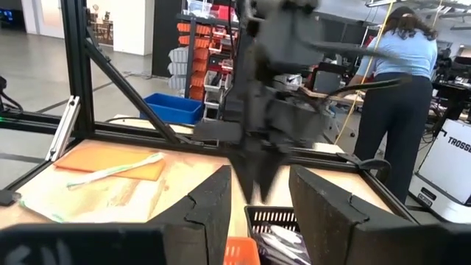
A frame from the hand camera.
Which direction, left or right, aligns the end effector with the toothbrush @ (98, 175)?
left
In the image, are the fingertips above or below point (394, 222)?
above
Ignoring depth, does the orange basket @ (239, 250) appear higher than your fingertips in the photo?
no
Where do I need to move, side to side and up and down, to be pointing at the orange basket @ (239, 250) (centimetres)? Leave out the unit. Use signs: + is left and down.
+0.7, +19.3
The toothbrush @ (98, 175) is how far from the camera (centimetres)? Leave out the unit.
45.4
